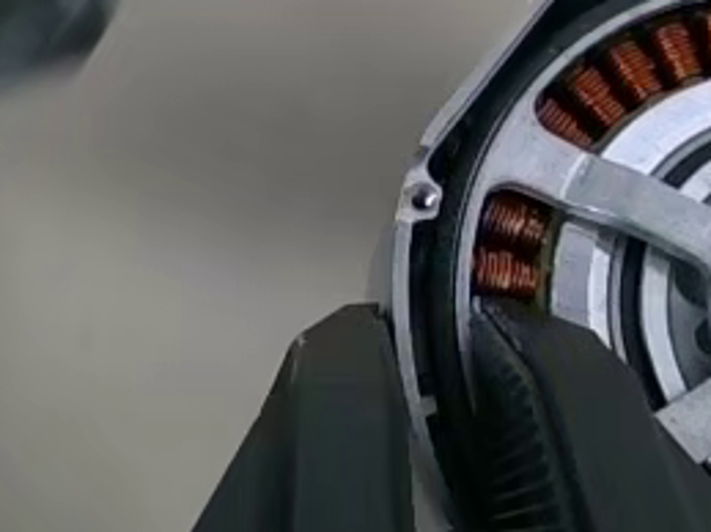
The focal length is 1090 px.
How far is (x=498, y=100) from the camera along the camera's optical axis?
0.103 m

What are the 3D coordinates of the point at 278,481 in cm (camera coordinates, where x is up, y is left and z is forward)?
(-1.4, 0.5, 7.2)

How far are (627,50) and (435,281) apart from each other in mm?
30

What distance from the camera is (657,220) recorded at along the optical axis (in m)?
0.097

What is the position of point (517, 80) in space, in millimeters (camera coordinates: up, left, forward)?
(18, -15, 103)

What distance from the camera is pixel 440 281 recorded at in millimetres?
99

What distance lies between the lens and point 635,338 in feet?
0.330

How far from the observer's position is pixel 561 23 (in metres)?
0.108

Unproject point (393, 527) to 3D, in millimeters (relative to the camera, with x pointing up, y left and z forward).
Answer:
(-16, -2, 66)

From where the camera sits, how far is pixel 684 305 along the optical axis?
0.100 metres

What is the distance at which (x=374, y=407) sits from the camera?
0.075 metres

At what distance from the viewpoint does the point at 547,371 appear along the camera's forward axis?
0.257 ft

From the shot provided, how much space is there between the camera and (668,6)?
0.340 feet
